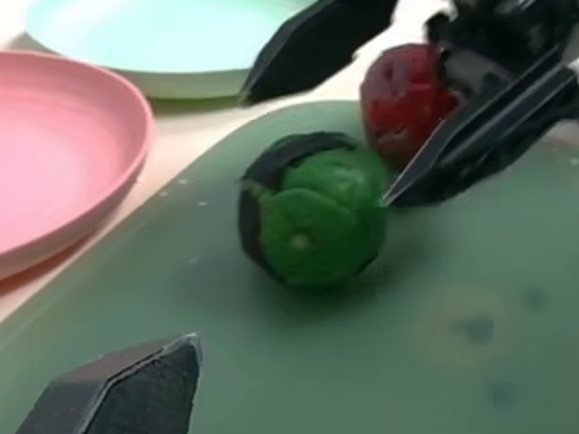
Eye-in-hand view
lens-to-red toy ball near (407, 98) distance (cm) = 30.2
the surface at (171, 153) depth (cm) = 36.6
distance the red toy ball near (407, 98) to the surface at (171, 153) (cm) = 12.5
